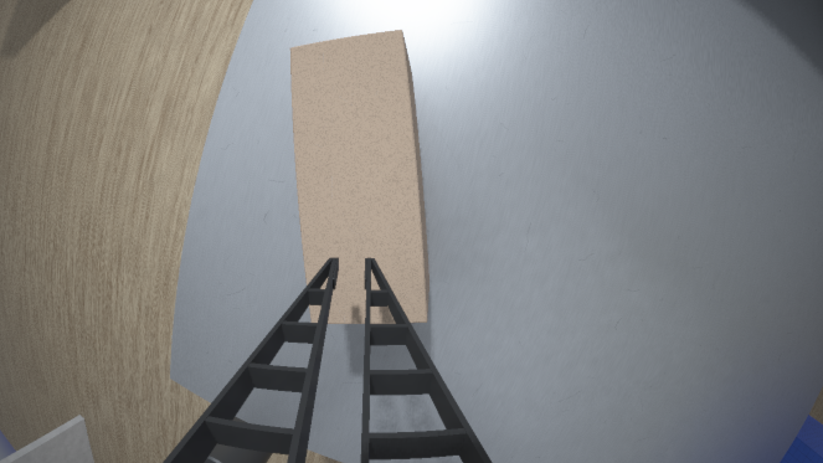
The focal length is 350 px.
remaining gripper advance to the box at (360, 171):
47 mm
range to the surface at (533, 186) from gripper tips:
181 mm
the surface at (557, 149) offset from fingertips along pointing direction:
116 mm
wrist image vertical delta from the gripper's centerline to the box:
34 mm up
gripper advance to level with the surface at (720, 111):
96 mm
